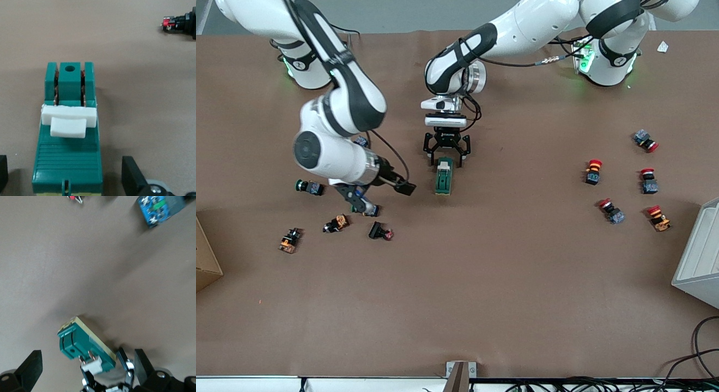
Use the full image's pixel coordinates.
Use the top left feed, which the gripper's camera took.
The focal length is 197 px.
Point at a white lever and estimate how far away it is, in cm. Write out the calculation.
Location: (68, 120)
Edges: (41, 120), (95, 123)
Apparent size = √((95 − 41)² + (123 − 120)²) = 54 px
Actual size ≈ 3.7 cm
Depth = focal length × actual size ÷ apparent size = 197 × 3.7 ÷ 54 = 13.5 cm
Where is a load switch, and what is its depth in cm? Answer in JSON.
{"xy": [68, 134], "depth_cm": 12.5}
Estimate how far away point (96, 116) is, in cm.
13.4
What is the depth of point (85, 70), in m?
0.169
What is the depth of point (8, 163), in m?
0.159
